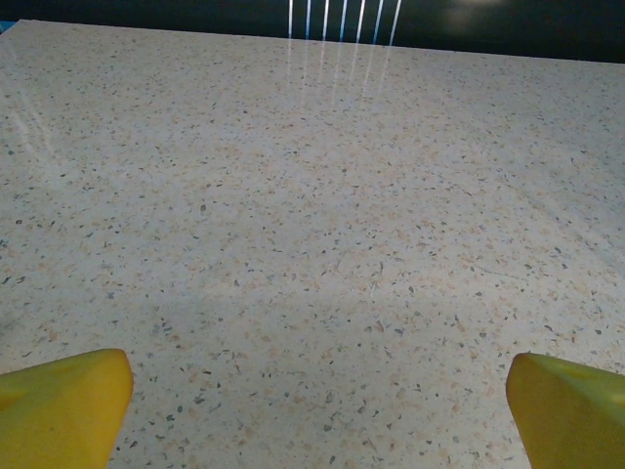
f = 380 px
Prompt: Looking at this photo, would you say pixel (541,256) is nearer to the camera than pixel (203,357)?
(A) No
(B) Yes
Response: A

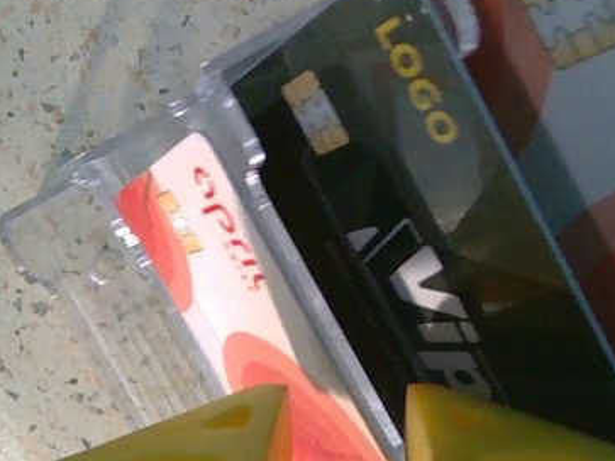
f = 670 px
Prompt: Looking at this photo, would you say pixel (475,334) is nearer to the camera than pixel (153,87)?
(A) No
(B) Yes
Response: B

